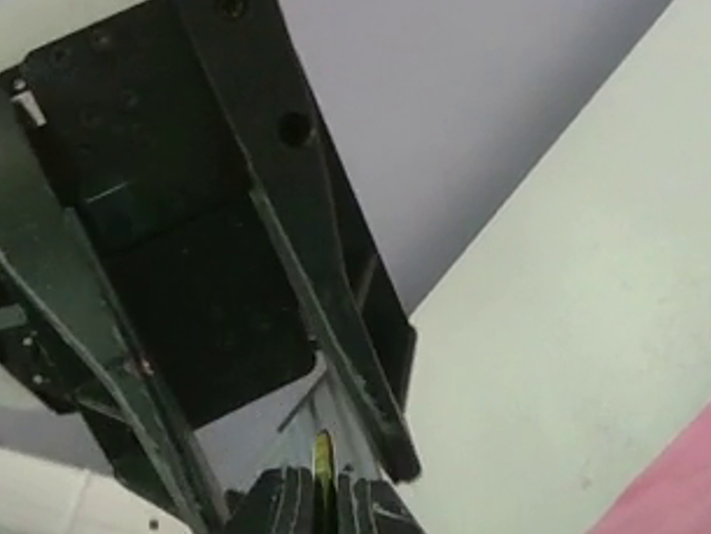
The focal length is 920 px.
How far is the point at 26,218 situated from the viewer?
0.199 metres

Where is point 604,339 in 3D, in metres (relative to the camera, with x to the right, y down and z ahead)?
(0.158, 0.047, 0.584)

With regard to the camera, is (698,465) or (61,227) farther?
(698,465)

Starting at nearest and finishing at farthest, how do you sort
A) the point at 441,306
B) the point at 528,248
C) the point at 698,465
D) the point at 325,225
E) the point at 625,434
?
the point at 325,225
the point at 698,465
the point at 625,434
the point at 528,248
the point at 441,306

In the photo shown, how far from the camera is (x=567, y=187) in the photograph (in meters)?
0.707

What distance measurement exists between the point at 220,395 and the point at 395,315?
4.9 centimetres

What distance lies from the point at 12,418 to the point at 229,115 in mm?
671

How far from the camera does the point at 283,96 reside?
204 mm

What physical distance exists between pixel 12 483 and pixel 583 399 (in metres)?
0.346

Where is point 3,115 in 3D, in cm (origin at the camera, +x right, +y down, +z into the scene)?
(-7.7, -3.3, 20.1)

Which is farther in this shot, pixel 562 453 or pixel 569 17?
pixel 569 17

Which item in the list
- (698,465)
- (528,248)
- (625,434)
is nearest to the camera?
(698,465)

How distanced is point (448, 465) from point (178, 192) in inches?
18.55

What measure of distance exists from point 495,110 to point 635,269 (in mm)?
229

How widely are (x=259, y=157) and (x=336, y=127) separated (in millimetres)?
562

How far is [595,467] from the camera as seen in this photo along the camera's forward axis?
21.02 inches

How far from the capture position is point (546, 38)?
2.479ft

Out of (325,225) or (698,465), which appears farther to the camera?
(698,465)

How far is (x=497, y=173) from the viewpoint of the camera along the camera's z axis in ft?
2.627

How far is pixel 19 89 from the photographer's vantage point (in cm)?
20.7

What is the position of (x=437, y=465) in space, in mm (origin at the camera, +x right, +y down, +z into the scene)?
(59, 144, 658)

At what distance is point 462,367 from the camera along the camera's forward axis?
69.7 centimetres

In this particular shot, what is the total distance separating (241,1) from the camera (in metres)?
0.208
